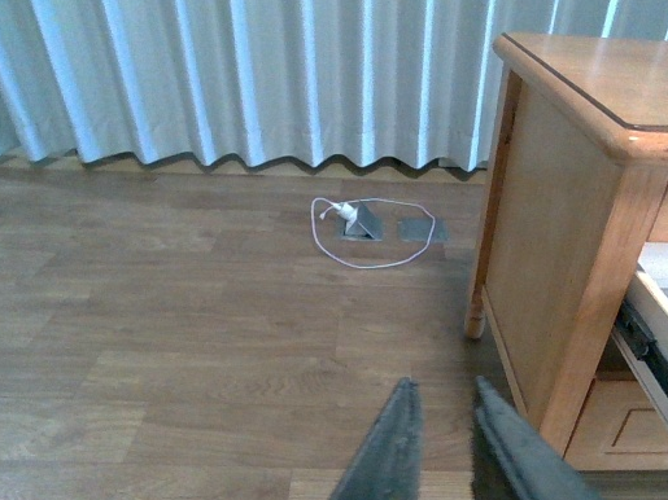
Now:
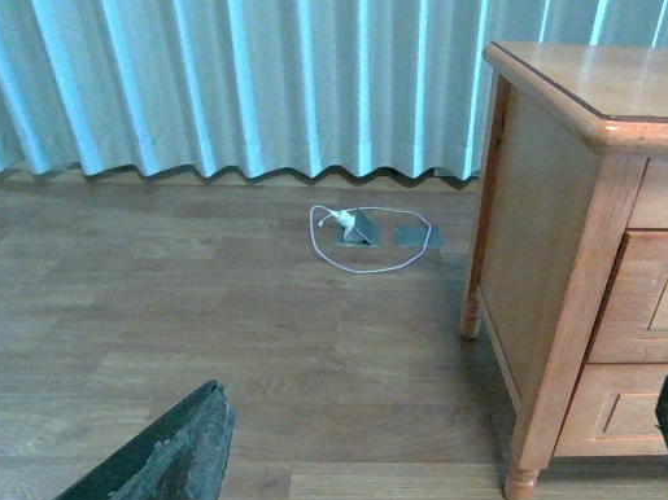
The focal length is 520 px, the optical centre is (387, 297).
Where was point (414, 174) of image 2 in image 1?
[418, 164]
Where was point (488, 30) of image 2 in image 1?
[496, 20]
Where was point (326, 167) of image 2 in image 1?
[328, 156]
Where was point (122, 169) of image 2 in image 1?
[120, 156]
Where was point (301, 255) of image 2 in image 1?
[302, 249]
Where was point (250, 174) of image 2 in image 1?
[251, 162]
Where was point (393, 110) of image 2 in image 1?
[397, 99]
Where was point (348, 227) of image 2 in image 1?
[350, 220]
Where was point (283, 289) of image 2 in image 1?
[283, 285]
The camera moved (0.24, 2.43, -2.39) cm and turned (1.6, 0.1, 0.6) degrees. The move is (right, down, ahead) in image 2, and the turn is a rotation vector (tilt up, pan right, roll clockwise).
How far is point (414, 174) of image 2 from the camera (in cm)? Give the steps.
Same point in image 1: (418, 164)
Lens distortion: small
Corrected for the turn = (418, 164) rotated by (-1.6, -0.1, -0.6) degrees = (416, 179)
Parallax in y = 179 − 174 = 5 px, too small to triangulate
Depth ≈ 157.2 cm
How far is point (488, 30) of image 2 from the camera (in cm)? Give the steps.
Same point in image 1: (496, 20)
Lens distortion: small
Corrected for the turn = (496, 20) rotated by (-1.6, -0.1, -0.6) degrees = (491, 37)
Parallax in y = 37 − 30 = 7 px, too small to triangulate
Depth ≈ 133.2 cm
